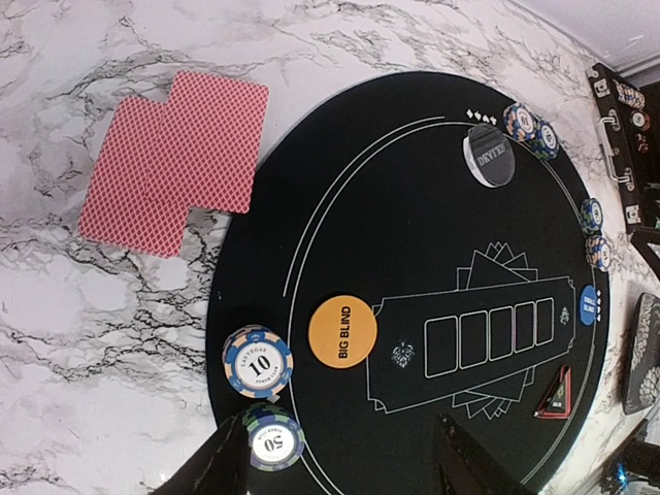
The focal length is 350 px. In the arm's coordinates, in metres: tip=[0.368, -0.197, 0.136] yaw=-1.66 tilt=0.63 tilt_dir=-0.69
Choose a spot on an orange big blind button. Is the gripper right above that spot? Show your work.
Orange big blind button: at (342, 325)
Spot straight below the gripper: (269, 361)
Error right in the image ≈ 0.053 m
Error up in the image ≈ 0.017 m
Image right, in the arm's axes = (cos(yaw), sin(yaw)) = (cos(-1.66), sin(-1.66)) = (-0.089, -0.996)
Image up, in the arm's axes = (-sin(yaw), cos(yaw)) = (0.996, -0.089)
Move = error right × image right + error up × image up = 0.053 × (-0.089, -0.996) + 0.017 × (0.996, -0.089) = (0.012, -0.054) m
Target = tip + move = (0.368, -0.197) + (0.012, -0.054) = (0.380, -0.251) m
Distance to move = √(0.012² + (-0.054)²) = 0.055 m
Lined up (within 0.02 m)? 0.055 ≥ 0.02, so no
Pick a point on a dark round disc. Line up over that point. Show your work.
Dark round disc: at (369, 210)
Spot straight below the gripper: (269, 361)
Error right in the image ≈ 0.076 m
Error up in the image ≈ 0.095 m
Image right, in the arm's axes = (cos(yaw), sin(yaw)) = (cos(-1.66), sin(-1.66)) = (-0.089, -0.996)
Image up, in the arm's axes = (-sin(yaw), cos(yaw)) = (0.996, -0.089)
Move = error right × image right + error up × image up = 0.076 × (-0.089, -0.996) + 0.095 × (0.996, -0.089) = (0.088, -0.084) m
Target = tip + move = (0.368, -0.197) + (0.088, -0.084) = (0.456, -0.281) m
Distance to move = √(0.088² + (-0.084)²) = 0.122 m
Already lined up (within 0.02 m)? 0.122 ≥ 0.02, so no
